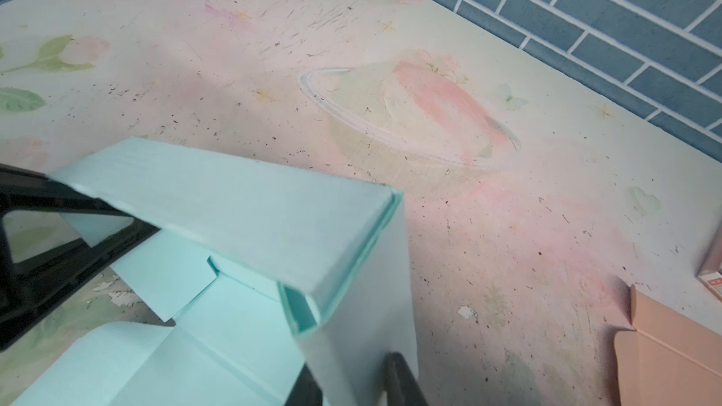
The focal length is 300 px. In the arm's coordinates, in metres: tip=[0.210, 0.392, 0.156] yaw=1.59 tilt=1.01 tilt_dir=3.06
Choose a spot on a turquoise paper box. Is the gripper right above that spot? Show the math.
Turquoise paper box: at (240, 215)
Where the gripper would land: (347, 369)
Offset right in the image ~ -0.034 m
Offset up in the image ~ 0.037 m
Image right, in the arm's axes = (cos(yaw), sin(yaw)) = (cos(1.59), sin(1.59)) = (-0.019, 1.000)
Image up, in the arm's axes = (-sin(yaw), cos(yaw)) = (-1.000, -0.019)
Move = offset right * image right + offset up * image up = -0.034 * (-0.019, 1.000) + 0.037 * (-1.000, -0.019) = (-0.036, -0.035) m
New position = tip + move = (0.210, 0.392) + (-0.036, -0.035) = (0.174, 0.357) m
Distance to move = sqrt((-0.036)**2 + (-0.035)**2) = 0.050 m
Lined up (within 0.02 m)? 0.050 >= 0.02, so no
